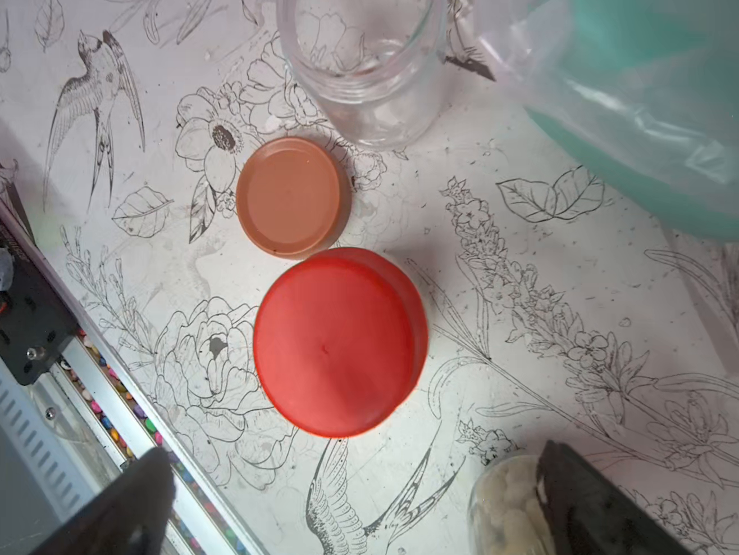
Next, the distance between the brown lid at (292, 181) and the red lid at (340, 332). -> My estimate is 153 millimetres.
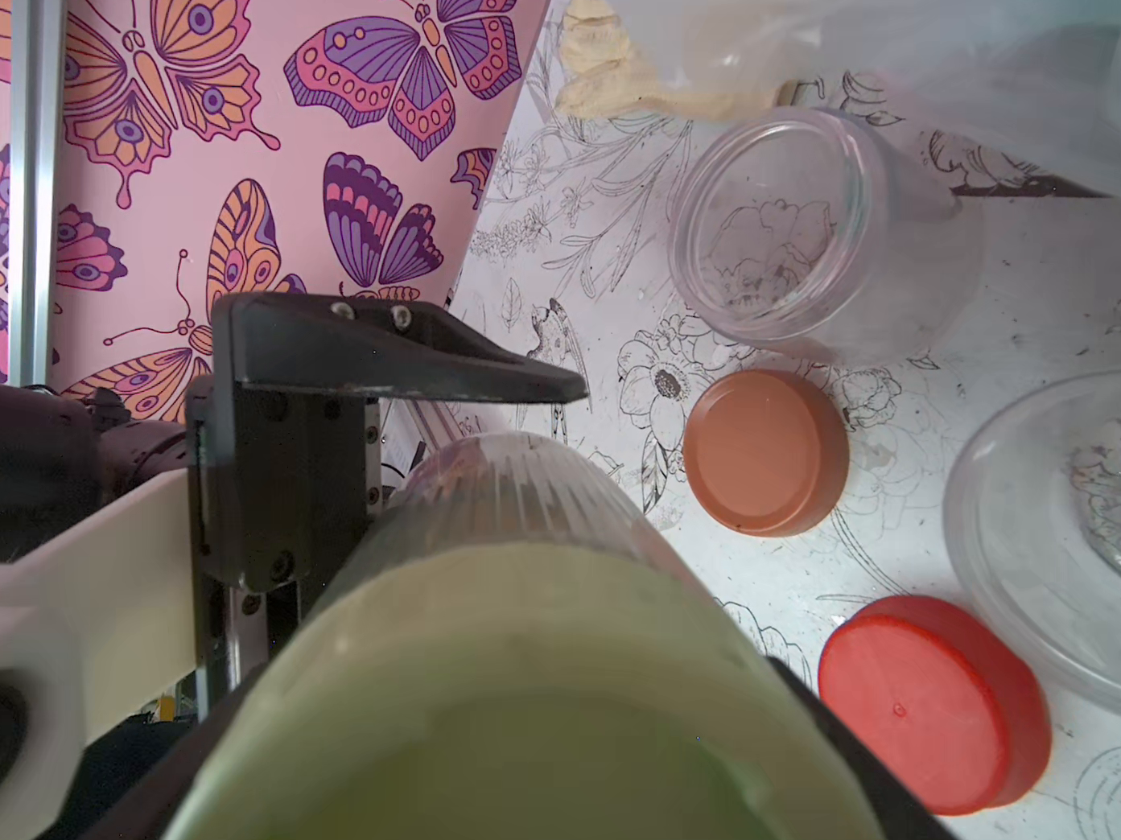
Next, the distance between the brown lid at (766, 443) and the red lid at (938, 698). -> My estimate is 115 millimetres.
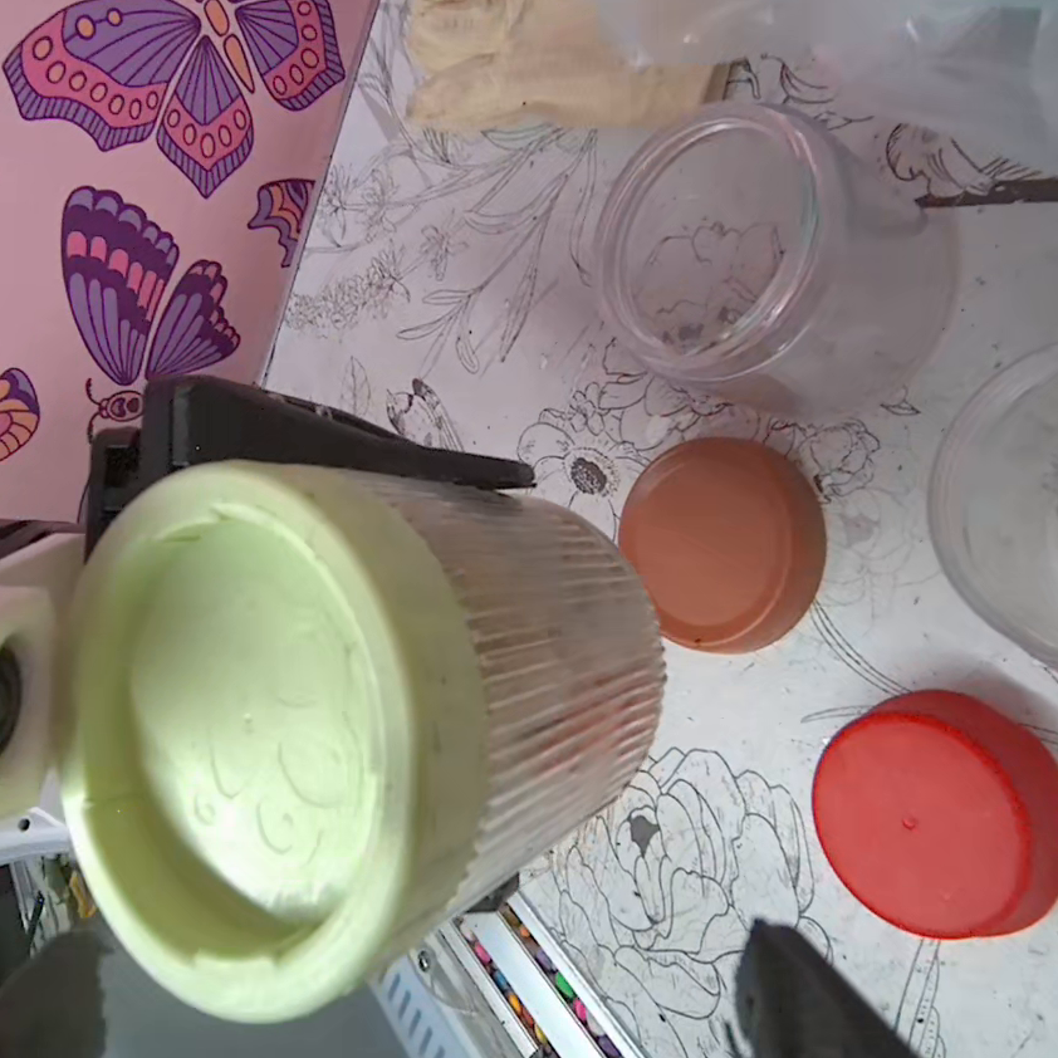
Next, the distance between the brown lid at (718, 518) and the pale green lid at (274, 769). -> My estimate is 260 millimetres.
